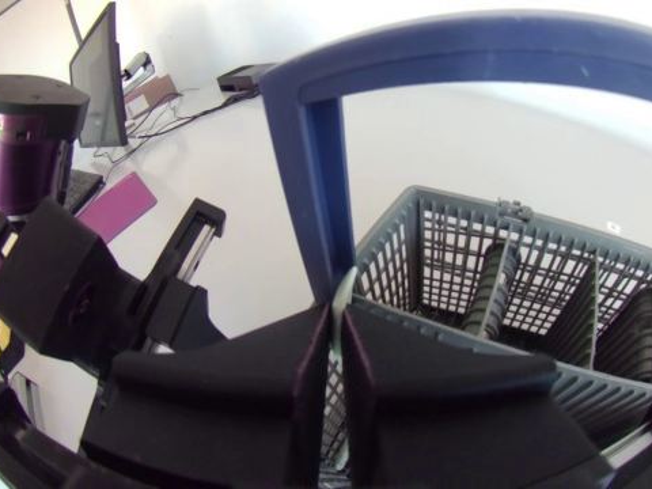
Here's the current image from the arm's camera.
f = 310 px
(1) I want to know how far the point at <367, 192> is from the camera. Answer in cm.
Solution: About 35.9 cm
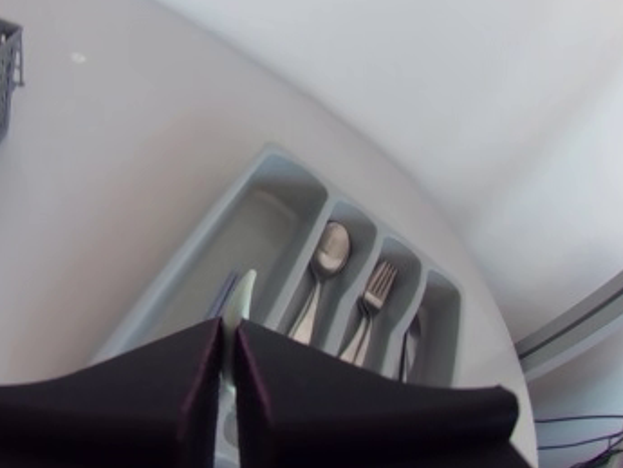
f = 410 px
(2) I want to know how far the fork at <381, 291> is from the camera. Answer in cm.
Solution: About 44.4 cm
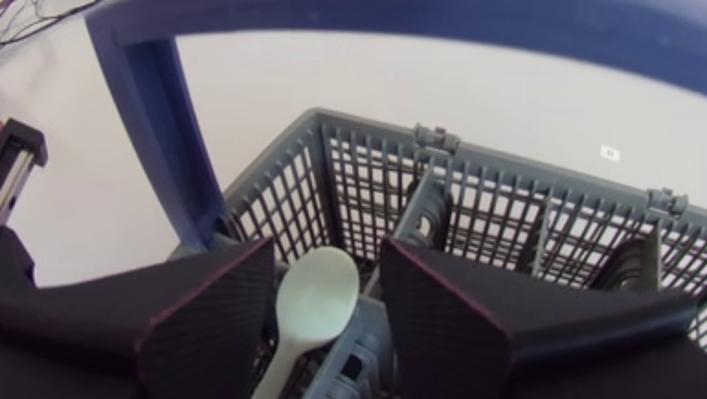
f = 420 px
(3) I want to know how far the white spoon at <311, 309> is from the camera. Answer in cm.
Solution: About 12.3 cm
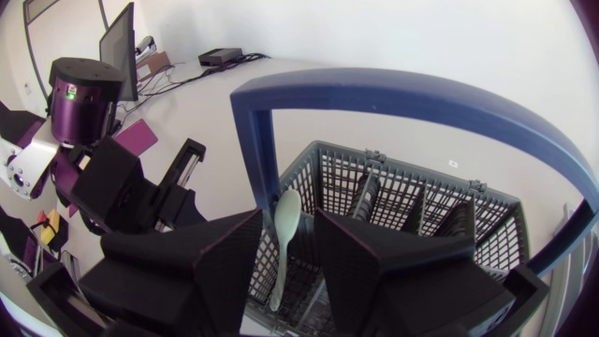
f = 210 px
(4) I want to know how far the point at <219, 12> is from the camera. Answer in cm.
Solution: About 84.6 cm
